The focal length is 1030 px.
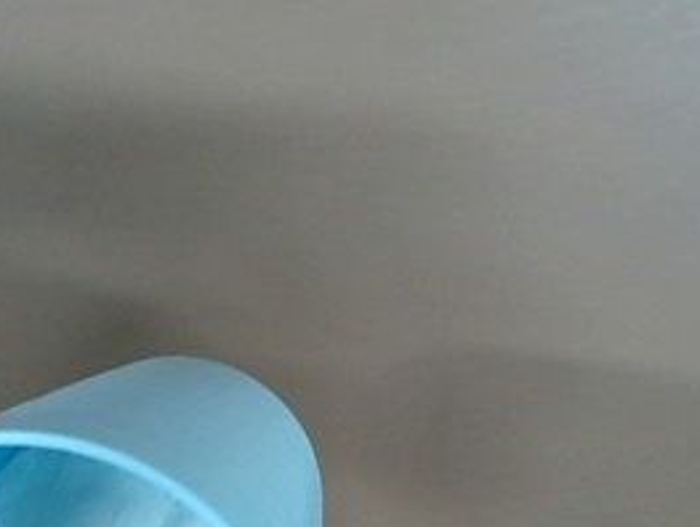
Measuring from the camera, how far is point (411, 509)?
311 mm

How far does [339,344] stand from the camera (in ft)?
0.997

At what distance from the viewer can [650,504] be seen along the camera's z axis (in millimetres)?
302

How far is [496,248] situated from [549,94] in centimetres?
4.6

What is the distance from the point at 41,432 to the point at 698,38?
20.5 cm

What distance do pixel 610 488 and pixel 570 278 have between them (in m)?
0.064

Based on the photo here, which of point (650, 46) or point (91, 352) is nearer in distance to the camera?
point (650, 46)

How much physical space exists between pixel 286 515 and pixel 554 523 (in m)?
0.158

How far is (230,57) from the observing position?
29.1cm

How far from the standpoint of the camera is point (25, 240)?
0.308 metres

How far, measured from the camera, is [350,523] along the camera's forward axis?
31.4cm

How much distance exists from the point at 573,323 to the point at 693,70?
78mm

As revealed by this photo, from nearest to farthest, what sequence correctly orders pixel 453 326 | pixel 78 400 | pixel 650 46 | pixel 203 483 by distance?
pixel 203 483 → pixel 78 400 → pixel 650 46 → pixel 453 326

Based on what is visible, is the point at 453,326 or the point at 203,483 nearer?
the point at 203,483

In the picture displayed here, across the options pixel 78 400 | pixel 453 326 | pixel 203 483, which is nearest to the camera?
pixel 203 483

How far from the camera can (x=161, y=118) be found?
297mm

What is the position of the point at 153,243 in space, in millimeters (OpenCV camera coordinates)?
(-58, -6, 304)

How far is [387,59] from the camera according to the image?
0.939ft

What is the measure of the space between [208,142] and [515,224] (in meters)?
0.090

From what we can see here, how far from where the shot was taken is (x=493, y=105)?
285 millimetres

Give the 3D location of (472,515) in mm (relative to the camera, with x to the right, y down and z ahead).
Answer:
(37, 75, 309)

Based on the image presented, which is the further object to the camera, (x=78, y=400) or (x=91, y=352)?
(x=91, y=352)

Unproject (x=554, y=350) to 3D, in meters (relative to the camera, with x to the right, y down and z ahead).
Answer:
(0.059, 0.025, 0.297)
